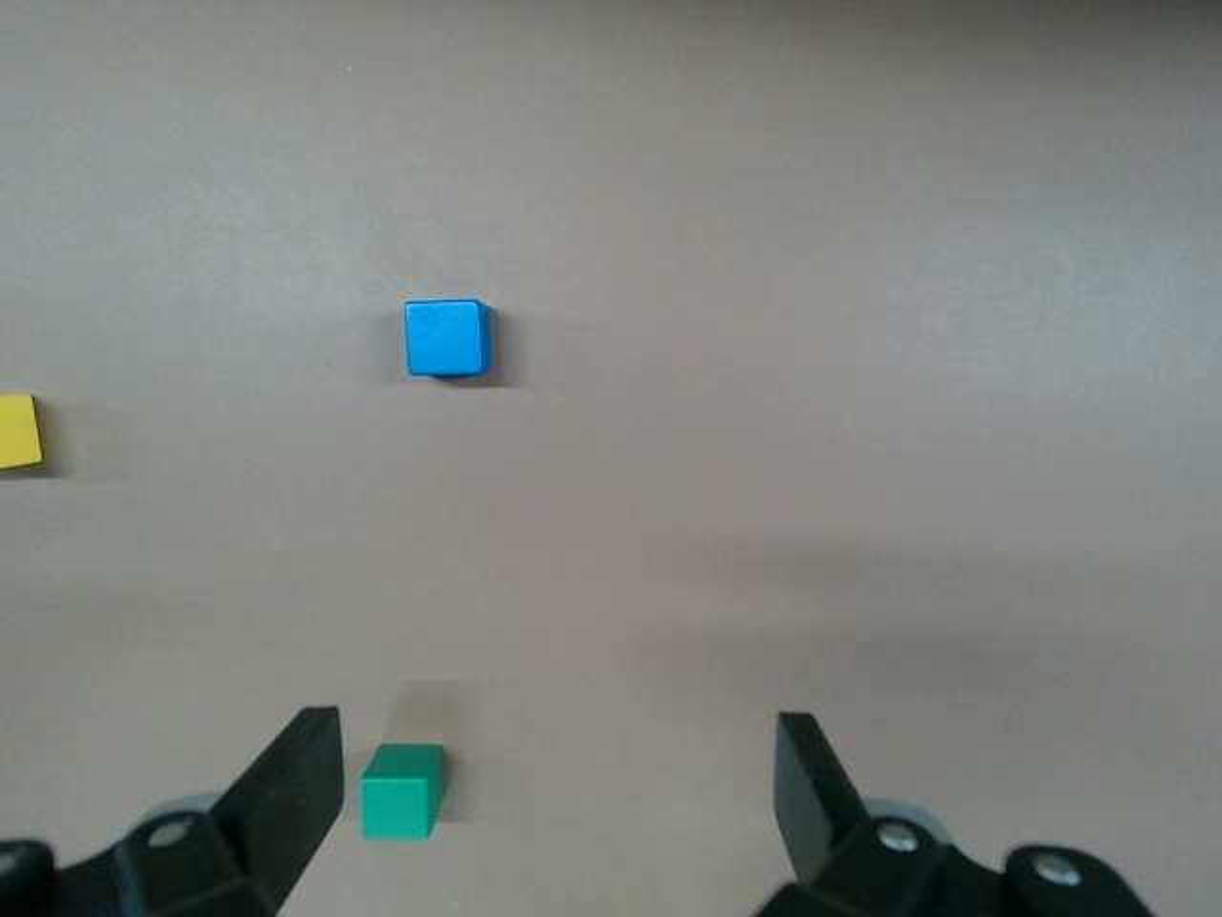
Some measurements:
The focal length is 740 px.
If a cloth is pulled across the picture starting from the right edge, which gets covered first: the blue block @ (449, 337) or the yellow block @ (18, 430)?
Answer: the blue block
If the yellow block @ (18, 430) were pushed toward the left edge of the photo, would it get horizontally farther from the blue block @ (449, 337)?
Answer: yes
